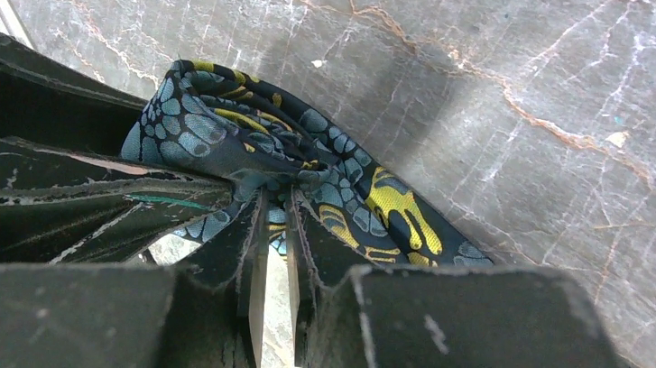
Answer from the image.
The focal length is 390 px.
Query: Work out how far left or right the patterned cloth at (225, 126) is from the claw.
Result: left by 1.6 cm
Query: Need depth of the patterned cloth from the camera.
Result: 12.2 cm
